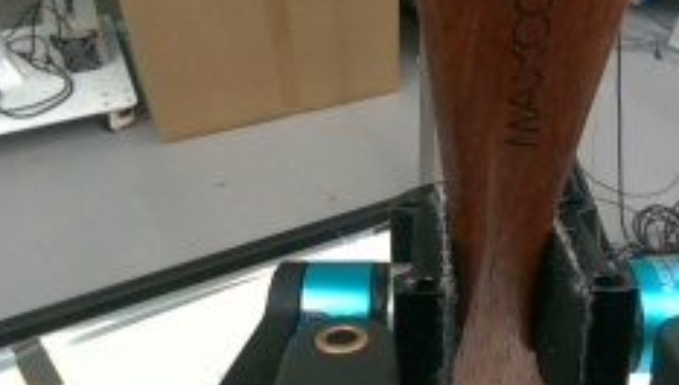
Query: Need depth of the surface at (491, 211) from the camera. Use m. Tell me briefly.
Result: 0.08 m from the camera.
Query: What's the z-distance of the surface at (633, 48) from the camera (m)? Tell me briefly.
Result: Estimated at 2.24 m.
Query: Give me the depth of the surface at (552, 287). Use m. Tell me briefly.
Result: 0.09 m.
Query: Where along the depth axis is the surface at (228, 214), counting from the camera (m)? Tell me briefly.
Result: Around 1.58 m.
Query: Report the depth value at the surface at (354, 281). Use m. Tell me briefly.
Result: Estimated at 0.09 m.
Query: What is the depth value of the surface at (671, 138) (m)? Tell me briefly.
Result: 1.78 m or so.
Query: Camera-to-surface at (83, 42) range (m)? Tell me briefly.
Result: 1.99 m, roughly.
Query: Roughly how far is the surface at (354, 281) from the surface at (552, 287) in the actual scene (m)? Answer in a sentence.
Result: My estimate is 0.03 m.
